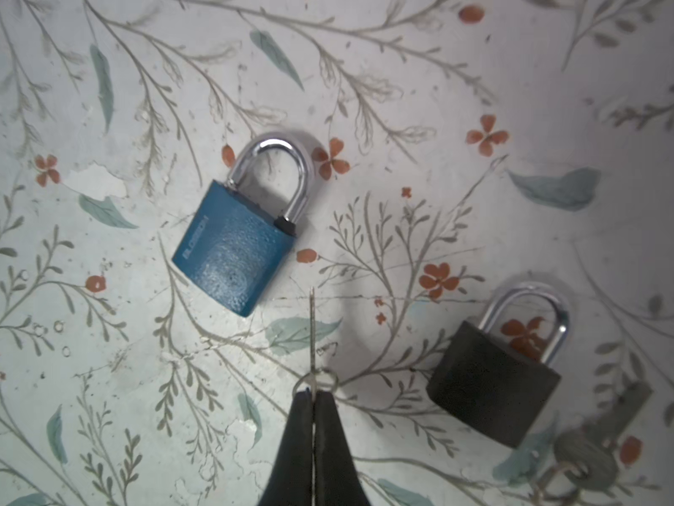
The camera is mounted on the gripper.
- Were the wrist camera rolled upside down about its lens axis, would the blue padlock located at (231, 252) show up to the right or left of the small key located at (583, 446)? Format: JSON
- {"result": "right"}
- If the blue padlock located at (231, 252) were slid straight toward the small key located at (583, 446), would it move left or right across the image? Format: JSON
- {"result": "right"}
